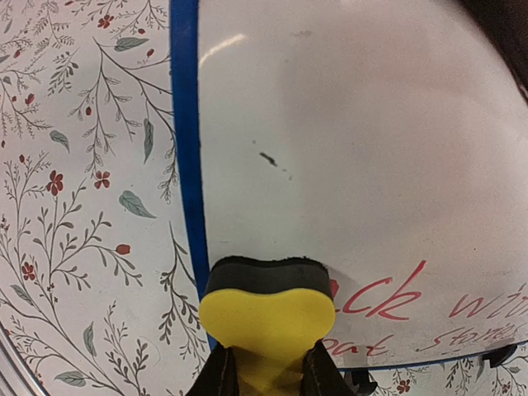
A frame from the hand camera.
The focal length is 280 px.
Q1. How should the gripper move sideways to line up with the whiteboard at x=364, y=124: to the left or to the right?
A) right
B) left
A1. A

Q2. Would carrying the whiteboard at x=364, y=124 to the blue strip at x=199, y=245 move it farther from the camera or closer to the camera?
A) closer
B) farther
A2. B

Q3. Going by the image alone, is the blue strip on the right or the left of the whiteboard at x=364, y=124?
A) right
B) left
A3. B

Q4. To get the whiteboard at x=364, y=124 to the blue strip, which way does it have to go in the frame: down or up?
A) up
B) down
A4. B

